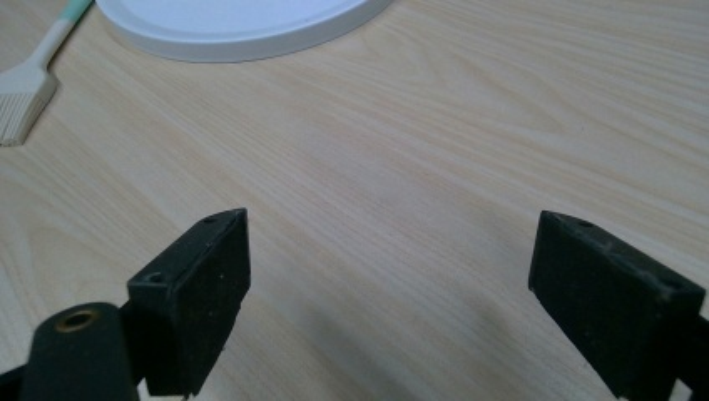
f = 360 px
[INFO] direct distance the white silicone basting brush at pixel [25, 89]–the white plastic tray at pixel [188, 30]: 8 cm.
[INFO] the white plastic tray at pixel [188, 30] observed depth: 20 cm.
